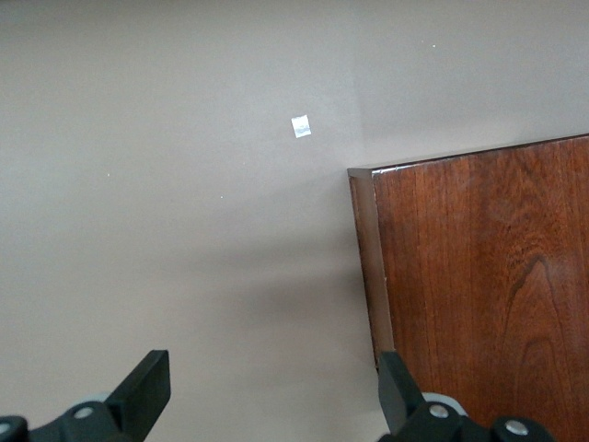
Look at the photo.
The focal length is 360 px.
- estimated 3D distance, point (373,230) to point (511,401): 23.3 centimetres
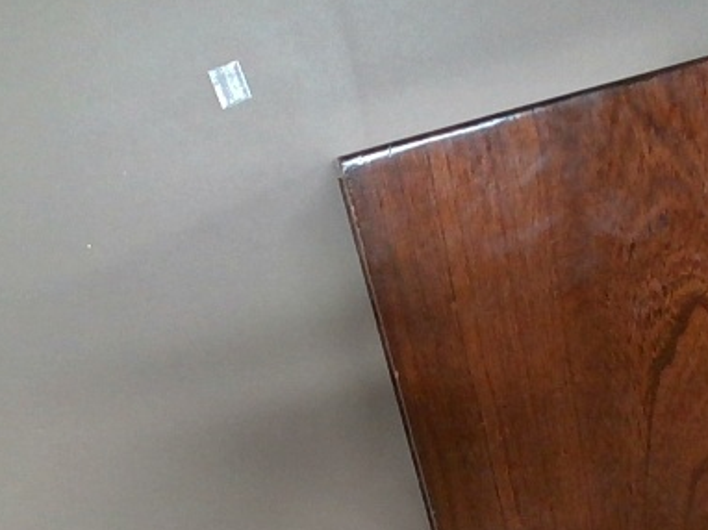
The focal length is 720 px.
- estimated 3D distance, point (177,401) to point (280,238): 15.5 centimetres
